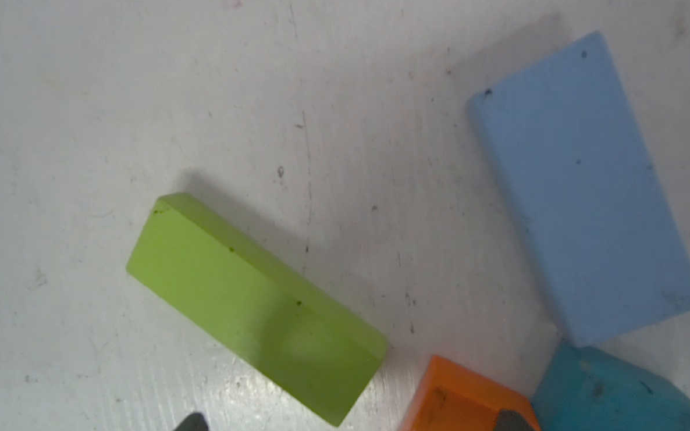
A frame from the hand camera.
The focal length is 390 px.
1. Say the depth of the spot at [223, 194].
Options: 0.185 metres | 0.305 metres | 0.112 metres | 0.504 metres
0.112 metres
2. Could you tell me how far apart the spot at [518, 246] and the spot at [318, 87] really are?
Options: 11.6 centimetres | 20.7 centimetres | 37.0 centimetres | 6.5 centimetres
6.5 centimetres
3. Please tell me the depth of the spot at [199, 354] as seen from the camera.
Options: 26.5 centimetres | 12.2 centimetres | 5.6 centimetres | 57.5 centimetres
12.2 centimetres
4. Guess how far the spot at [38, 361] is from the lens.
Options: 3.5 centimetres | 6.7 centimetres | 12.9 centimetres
12.9 centimetres
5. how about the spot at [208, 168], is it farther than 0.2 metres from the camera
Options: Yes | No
No
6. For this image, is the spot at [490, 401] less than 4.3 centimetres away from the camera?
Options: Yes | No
No
